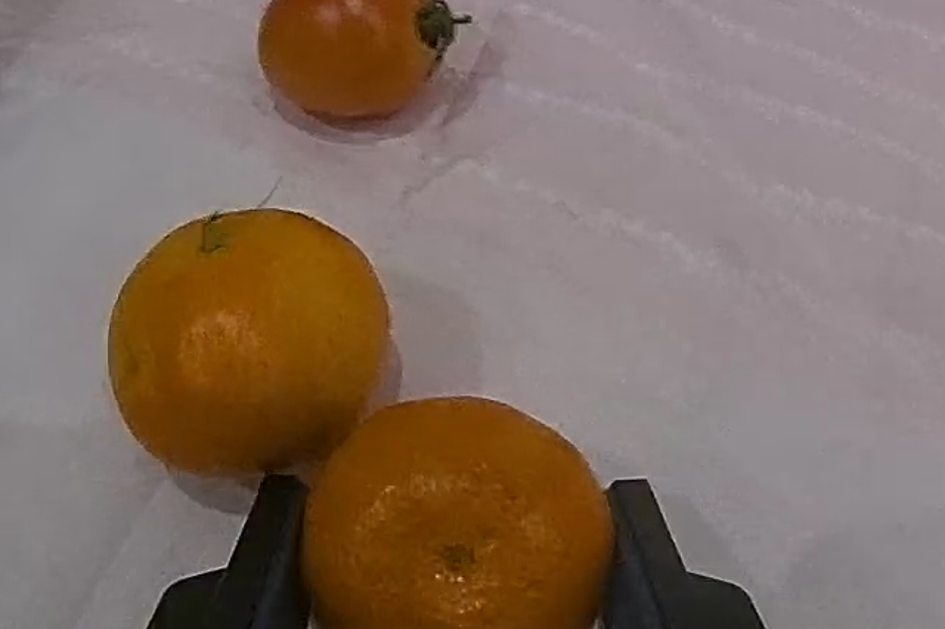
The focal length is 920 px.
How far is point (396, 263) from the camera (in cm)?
15.6
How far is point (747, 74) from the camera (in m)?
0.173
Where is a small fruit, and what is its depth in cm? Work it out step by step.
Location: (459, 529)
Endpoints: (303, 551), (610, 551)
Size in pixels = 610 - 303 = 307 px
Real size: about 3.6 cm
Depth = focal length * real size / size in pixels = 920 * 3.6 / 307 = 10.8 cm
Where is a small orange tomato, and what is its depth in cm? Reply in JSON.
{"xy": [353, 36], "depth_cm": 15.6}
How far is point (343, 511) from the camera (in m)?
0.104
